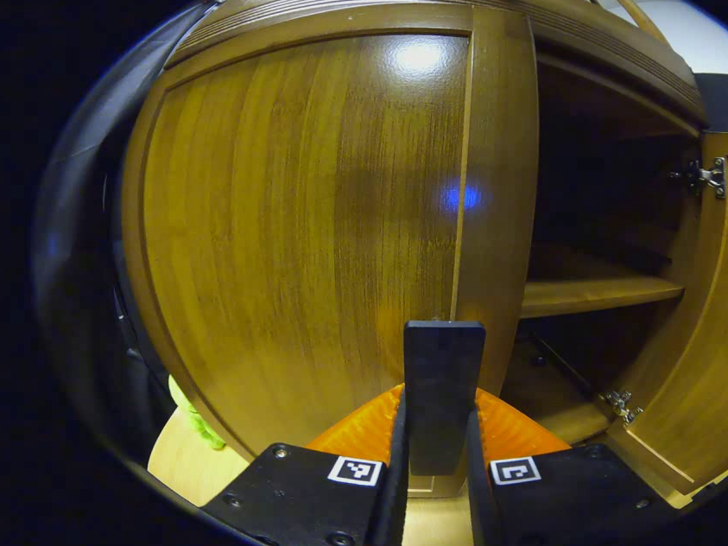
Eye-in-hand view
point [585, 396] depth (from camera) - 0.23 m
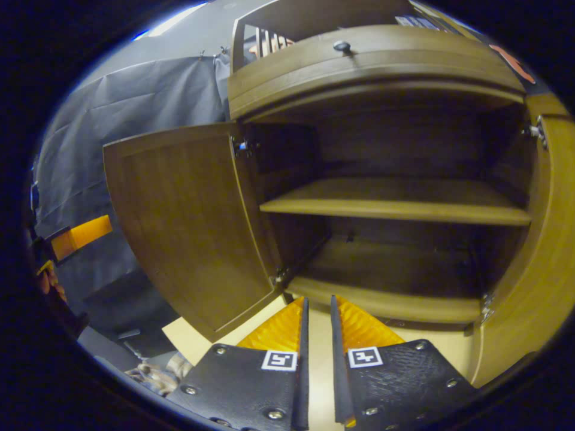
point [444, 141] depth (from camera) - 0.34 m
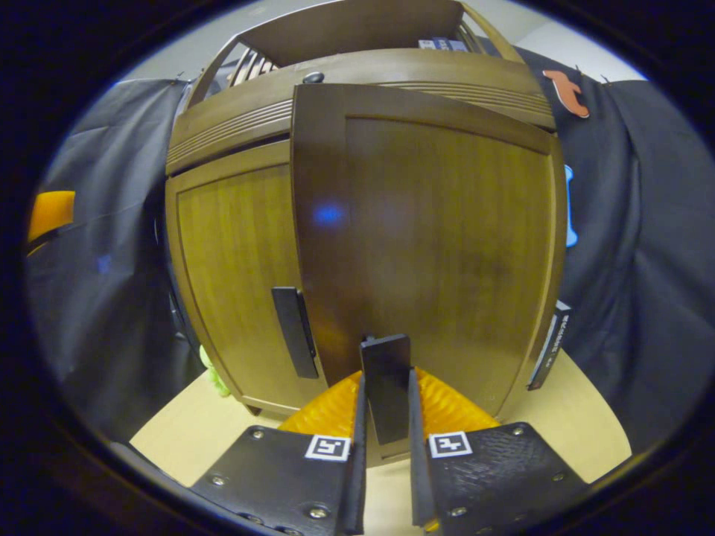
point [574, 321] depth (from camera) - 0.59 m
